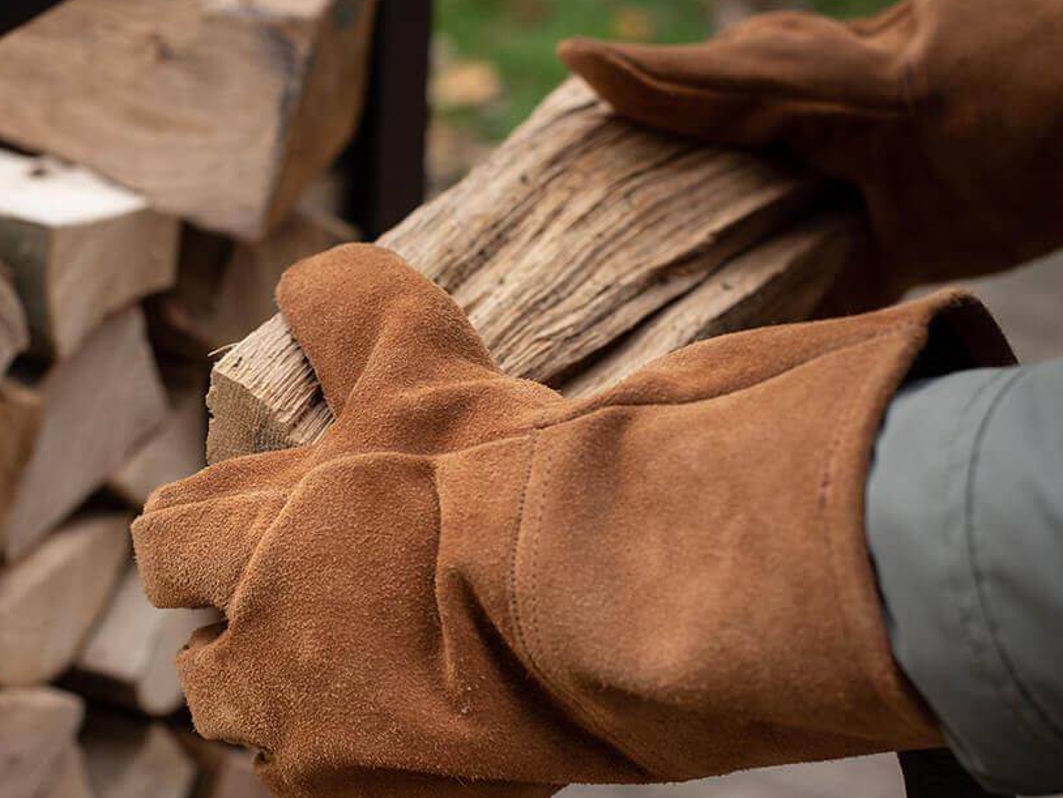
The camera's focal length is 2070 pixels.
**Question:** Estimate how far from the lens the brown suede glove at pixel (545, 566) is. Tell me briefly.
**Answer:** Approximately 53.3 cm.

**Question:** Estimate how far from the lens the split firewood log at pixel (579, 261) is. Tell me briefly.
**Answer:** Approximately 69.1 cm.

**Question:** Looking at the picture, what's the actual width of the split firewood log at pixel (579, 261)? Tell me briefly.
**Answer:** About 9.4 cm, judging by the image.

